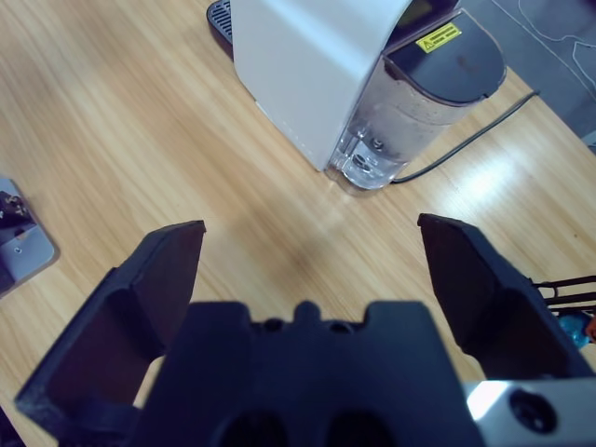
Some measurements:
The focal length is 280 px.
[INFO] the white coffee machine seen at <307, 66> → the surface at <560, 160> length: 44.5 centimetres
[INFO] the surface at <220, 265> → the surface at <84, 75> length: 28.5 centimetres
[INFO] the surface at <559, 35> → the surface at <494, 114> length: 249.5 centimetres
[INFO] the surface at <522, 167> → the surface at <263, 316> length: 43.3 centimetres
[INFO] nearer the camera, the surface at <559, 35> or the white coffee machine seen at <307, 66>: the white coffee machine seen at <307, 66>
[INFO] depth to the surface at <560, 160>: 43.1 centimetres
